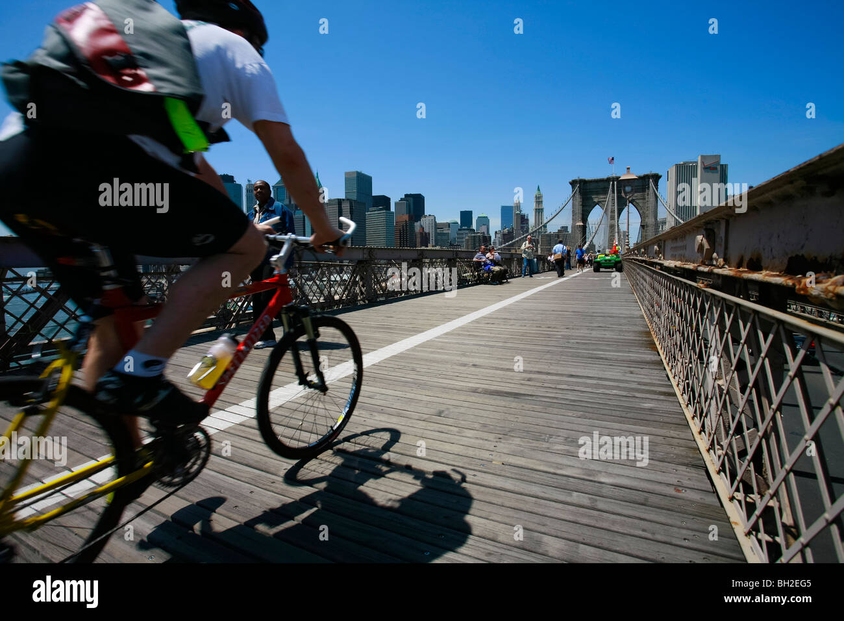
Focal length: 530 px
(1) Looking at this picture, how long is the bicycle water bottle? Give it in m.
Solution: 0.2 metres
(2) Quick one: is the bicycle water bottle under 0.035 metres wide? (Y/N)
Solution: N
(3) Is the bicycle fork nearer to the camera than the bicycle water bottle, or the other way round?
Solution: the bicycle water bottle
